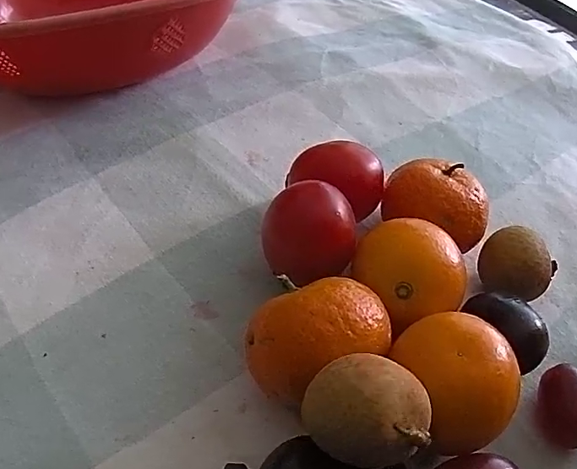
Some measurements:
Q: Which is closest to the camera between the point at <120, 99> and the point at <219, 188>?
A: The point at <219, 188>
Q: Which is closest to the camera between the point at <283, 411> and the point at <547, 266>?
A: The point at <283, 411>
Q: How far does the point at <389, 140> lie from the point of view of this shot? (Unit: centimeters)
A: 23.7 cm
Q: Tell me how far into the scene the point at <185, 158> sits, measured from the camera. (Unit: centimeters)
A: 21.3 cm
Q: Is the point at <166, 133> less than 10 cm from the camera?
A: No
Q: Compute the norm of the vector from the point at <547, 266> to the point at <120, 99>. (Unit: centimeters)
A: 20.2 cm
